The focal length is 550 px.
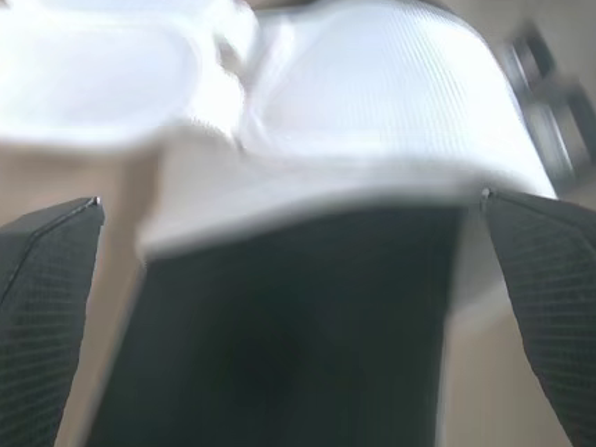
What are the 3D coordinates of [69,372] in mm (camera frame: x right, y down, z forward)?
(-35, 23, 82)

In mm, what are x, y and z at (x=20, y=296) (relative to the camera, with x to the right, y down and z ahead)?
(-33, 9, 64)

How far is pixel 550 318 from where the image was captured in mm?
83

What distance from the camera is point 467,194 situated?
0.349 feet

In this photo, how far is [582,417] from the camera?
3.05 inches

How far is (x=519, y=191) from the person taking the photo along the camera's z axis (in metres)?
0.097

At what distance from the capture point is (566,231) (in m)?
0.079

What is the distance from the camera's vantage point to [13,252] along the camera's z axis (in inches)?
2.64

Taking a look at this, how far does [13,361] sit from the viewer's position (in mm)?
62

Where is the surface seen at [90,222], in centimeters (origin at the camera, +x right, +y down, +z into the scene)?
(-3.6, 0.0, 9.3)

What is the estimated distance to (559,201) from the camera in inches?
3.44

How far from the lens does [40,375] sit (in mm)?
70
